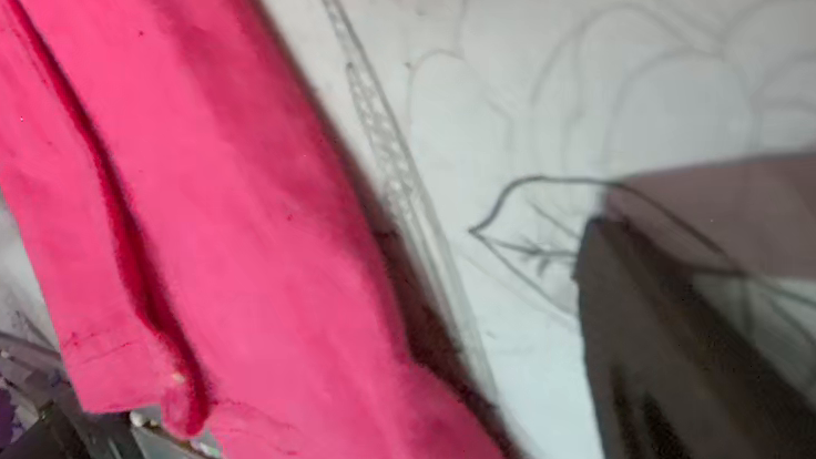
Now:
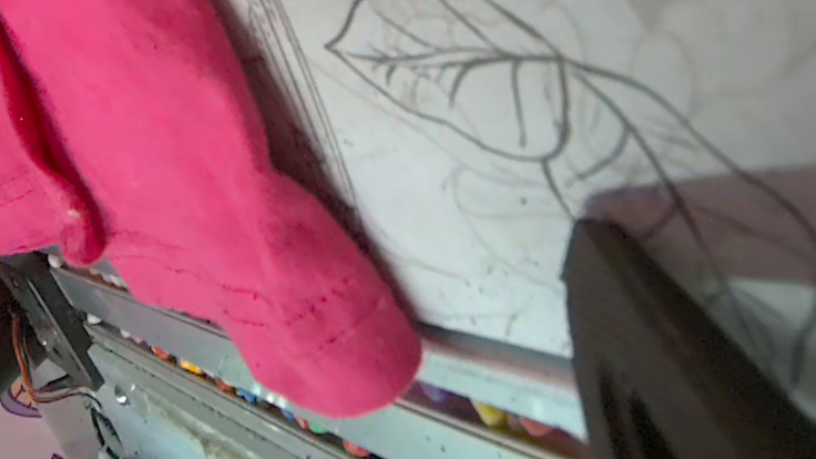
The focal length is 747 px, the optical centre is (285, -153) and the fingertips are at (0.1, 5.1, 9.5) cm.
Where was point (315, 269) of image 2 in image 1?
out of view
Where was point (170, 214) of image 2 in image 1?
[286, 390]
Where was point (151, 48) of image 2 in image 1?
[283, 218]
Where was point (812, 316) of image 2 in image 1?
out of view
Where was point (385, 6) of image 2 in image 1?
[539, 197]
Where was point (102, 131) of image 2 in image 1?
[215, 292]
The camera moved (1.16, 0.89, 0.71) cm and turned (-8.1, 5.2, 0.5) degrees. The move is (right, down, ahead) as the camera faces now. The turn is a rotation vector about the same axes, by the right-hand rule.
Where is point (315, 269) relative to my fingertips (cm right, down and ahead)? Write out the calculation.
Match in image 1: out of view, so can't triangulate
Estimated depth ≈ 13.1 cm
Right of the camera ≈ 0.5 cm
Down from the camera ≈ 6.9 cm
Offset = (right, down, depth) − fingertips = (0.5, 6.9, 13.1) − (0.1, 5.1, 9.5) = (0.4, 1.8, 3.6) cm
Is that point where the fingertips would close? no
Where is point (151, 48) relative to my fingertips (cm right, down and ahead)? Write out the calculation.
Match in image 1: (283, 218)
Lens distortion: small
With the camera's turn undone = (283, 218) rotated by (8.1, -5.2, -0.5) degrees = (220, 96)
Shift in x = 220 − 151 = 69 px
Pixels from centre = 220 − 285 = -65 px
Depth = (focal length × move right − pixels from centre × move ahead) / shift = (747 × 1.16 − (-65) × 0.71) / 69 = (866.52 − (-46.15)) / 69 = 912.67 / 69 = 13.2 cm
Right of the camera ≈ -2.4 cm
Down from the camera ≈ 3.3 cm
Offset = (right, down, depth) − fingertips = (-2.4, 3.3, 13.2) − (0.1, 5.1, 9.5) = (-2.5, -1.8, 3.7) cm
Is that point where the fingertips would close? no
